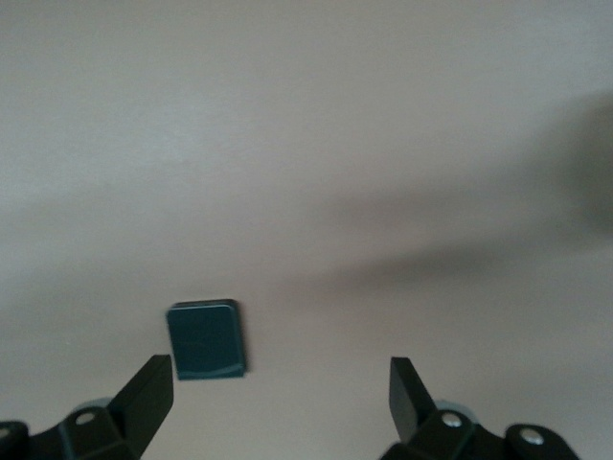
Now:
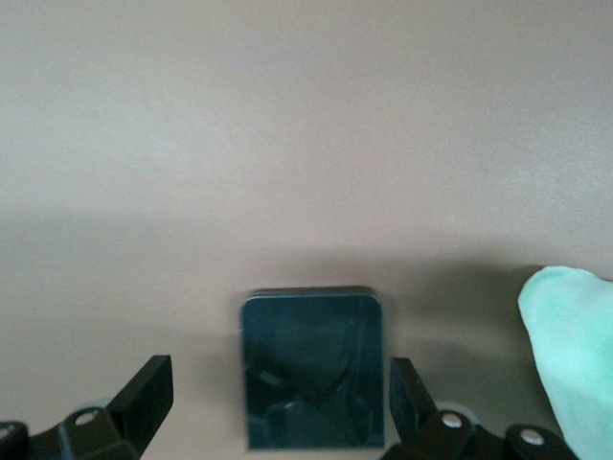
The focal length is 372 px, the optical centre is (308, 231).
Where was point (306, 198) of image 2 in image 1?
[505, 101]
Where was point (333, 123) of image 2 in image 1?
[510, 53]
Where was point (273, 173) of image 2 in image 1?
[483, 94]
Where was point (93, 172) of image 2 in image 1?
[380, 130]
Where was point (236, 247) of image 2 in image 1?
[472, 143]
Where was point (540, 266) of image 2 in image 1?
out of view
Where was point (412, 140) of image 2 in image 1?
[558, 46]
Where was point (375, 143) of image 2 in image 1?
[537, 55]
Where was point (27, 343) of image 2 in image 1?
[369, 238]
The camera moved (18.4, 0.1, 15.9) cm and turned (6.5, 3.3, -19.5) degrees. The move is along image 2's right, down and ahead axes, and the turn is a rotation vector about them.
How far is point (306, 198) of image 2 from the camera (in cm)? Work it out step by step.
In image 1: (505, 101)
Lens distortion: small
Without the rotation = (505, 101) rotated by (-6.5, -3.3, 19.5) degrees = (498, 214)
Parallax in x = 498 - 306 = 192 px
Pixels from centre = 498 - 308 = 190 px
Depth = (focal length · move right - pixels from centre · move ahead) / parallax = (372 · 18.4 - 190 · 15.9) / 192 = (6844.8 - 3021) / 192 = 3823.8 / 192 = 19.9 cm
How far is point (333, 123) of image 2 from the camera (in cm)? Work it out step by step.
In image 1: (510, 53)
Lens distortion: small
Without the rotation = (510, 53) rotated by (-6.5, -3.3, 19.5) degrees = (514, 174)
Parallax in x = 514 - 333 = 181 px
Pixels from centre = 514 - 308 = 206 px
Depth = (focal length · move right - pixels from centre · move ahead) / parallax = (372 · 18.4 - 206 · 15.9) / 181 = (6844.8 - 3275.4) / 181 = 3569.4 / 181 = 19.7 cm
